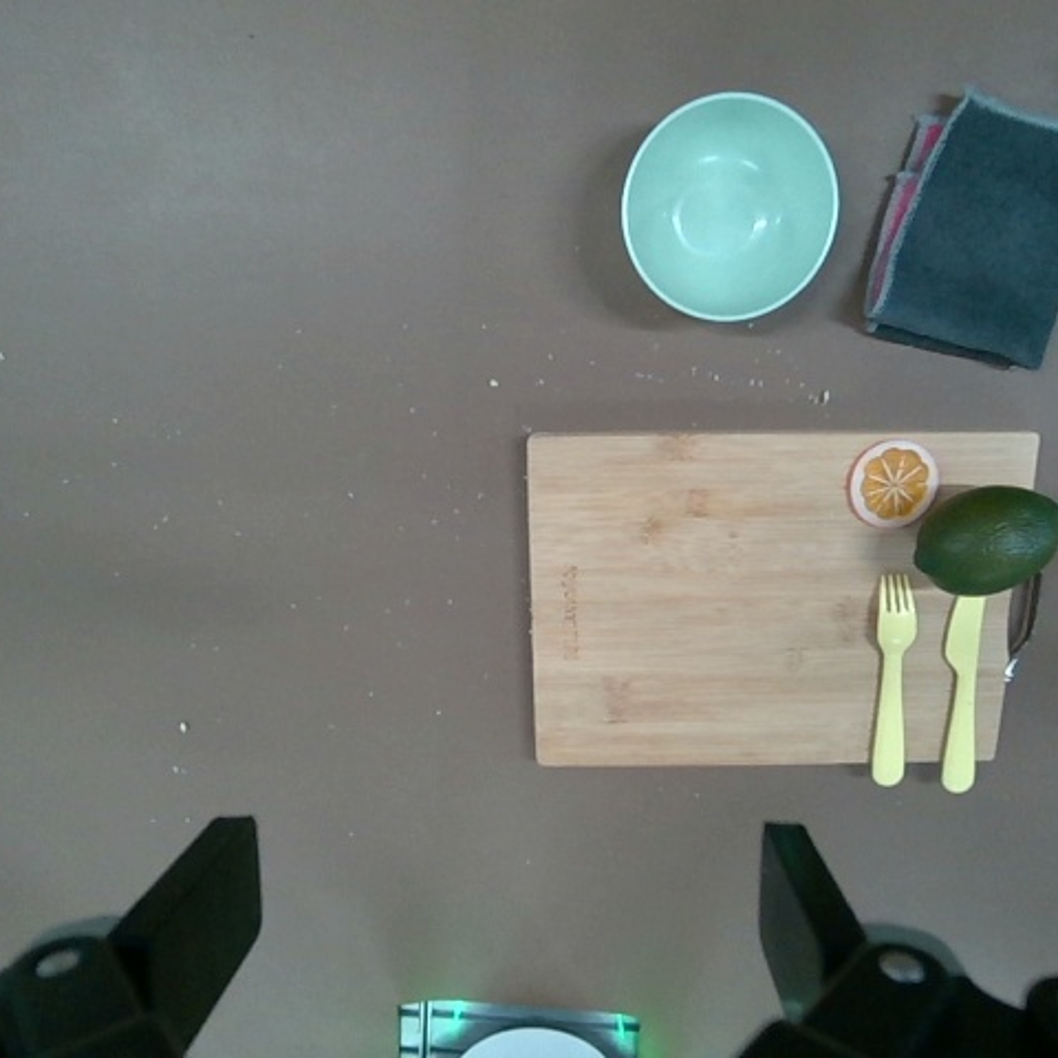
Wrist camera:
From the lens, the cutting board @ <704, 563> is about 0.567 metres away.
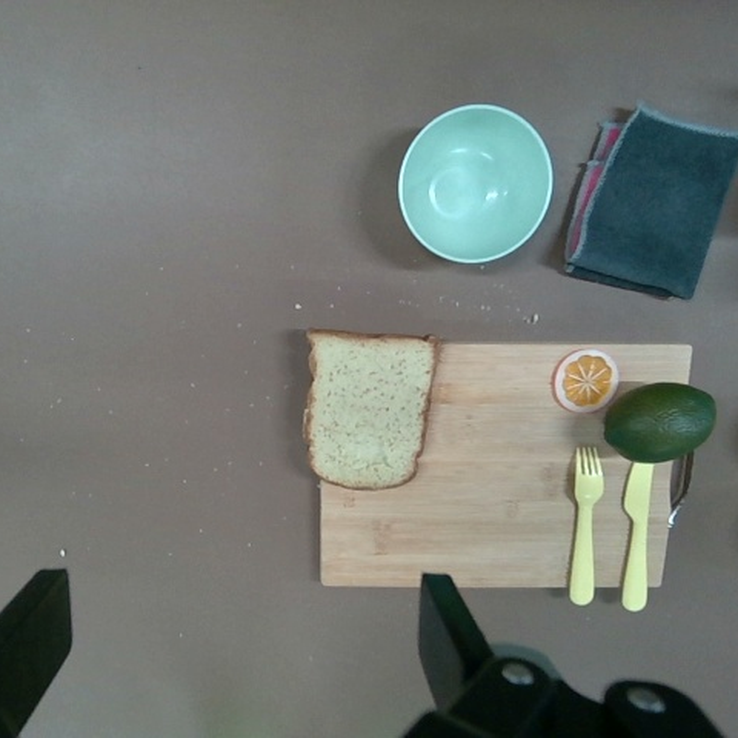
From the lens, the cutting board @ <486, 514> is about 0.560 metres away.
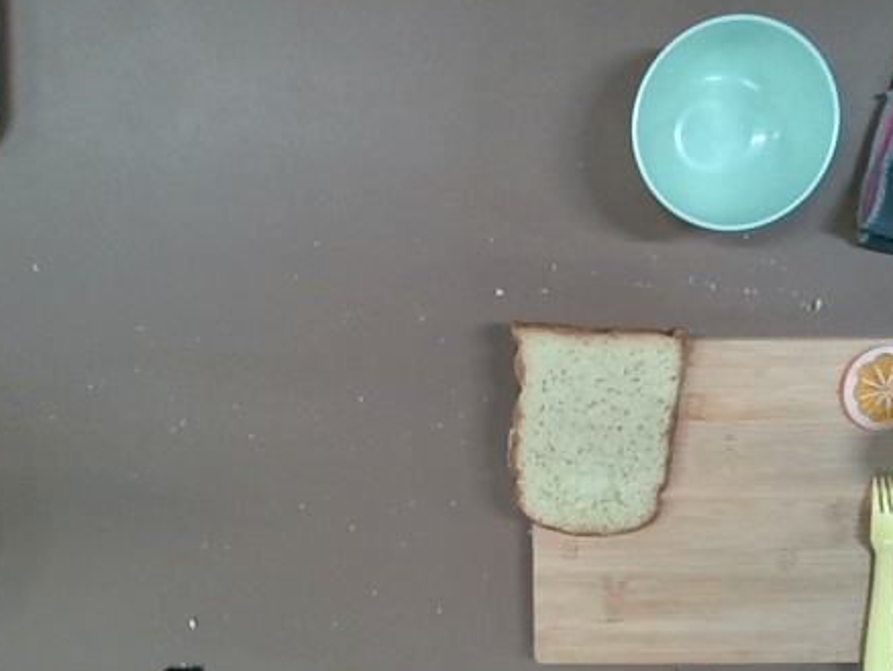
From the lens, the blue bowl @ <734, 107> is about 0.490 metres away.
